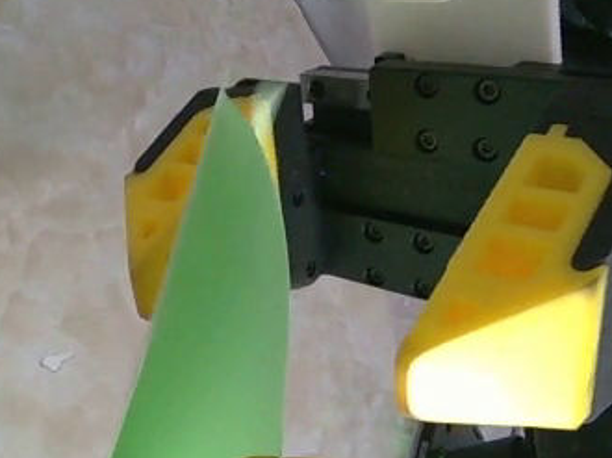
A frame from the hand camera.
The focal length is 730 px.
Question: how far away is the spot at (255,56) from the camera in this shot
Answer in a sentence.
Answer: From where the picture was taken, the spot at (255,56) is about 529 mm away.

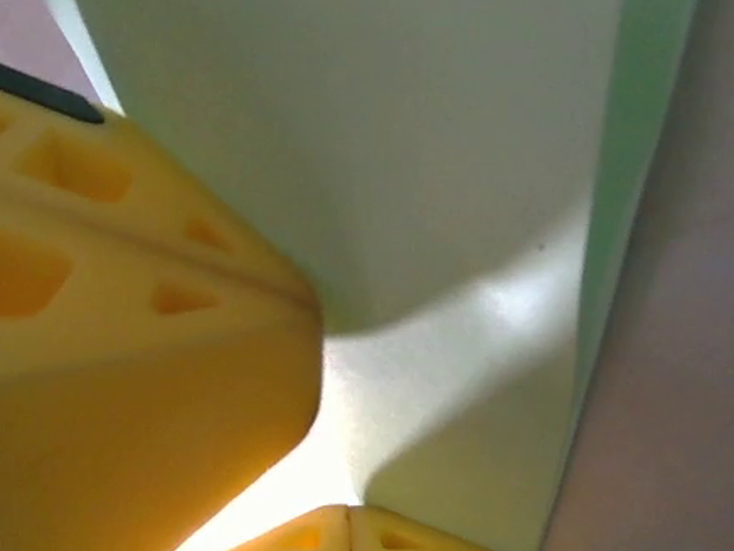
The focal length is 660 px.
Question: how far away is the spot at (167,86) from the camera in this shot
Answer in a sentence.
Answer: From where the picture was taken, the spot at (167,86) is about 72 mm away.

